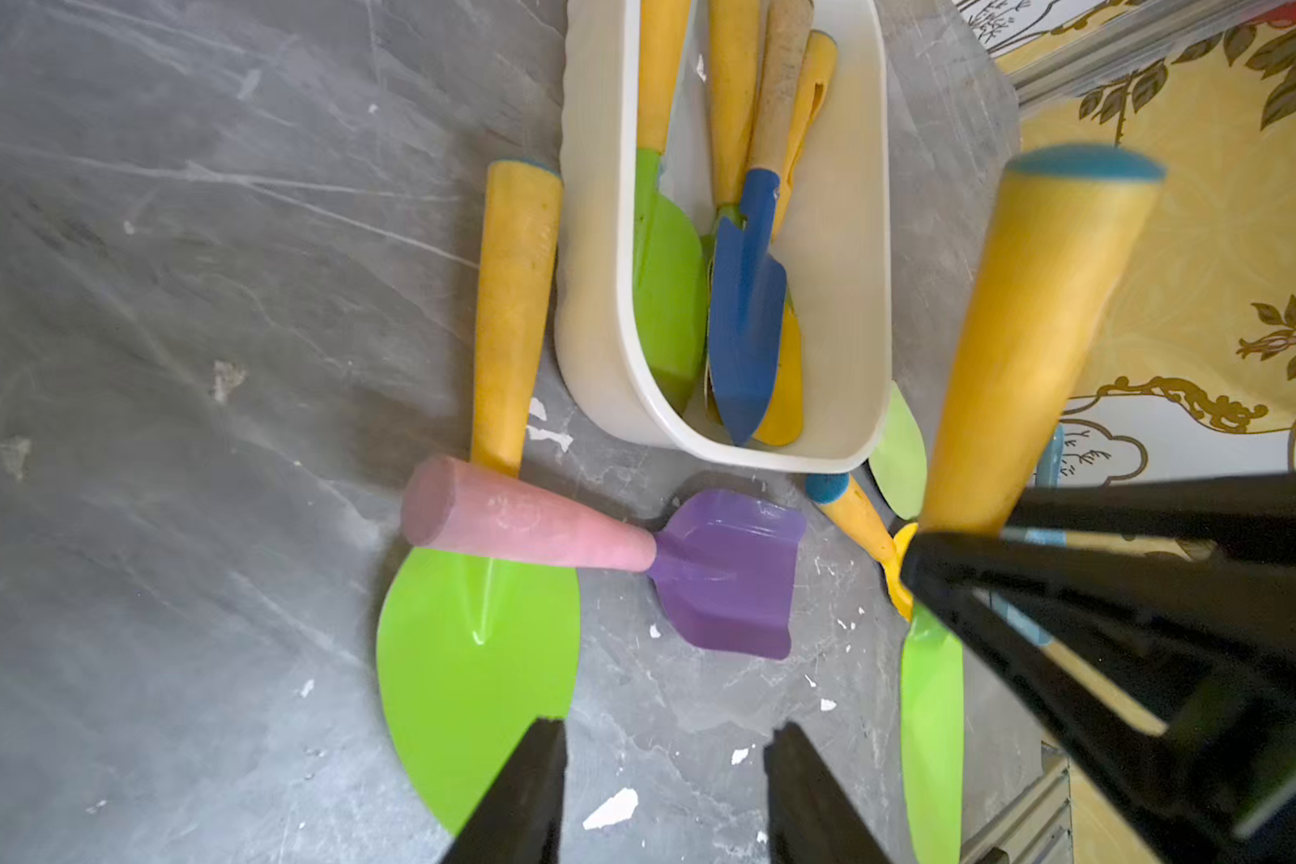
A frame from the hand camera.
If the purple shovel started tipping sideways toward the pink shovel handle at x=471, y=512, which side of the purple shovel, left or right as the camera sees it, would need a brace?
left
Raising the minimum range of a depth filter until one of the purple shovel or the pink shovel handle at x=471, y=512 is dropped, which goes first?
the pink shovel handle
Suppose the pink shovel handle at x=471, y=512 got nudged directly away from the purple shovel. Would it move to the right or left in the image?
left
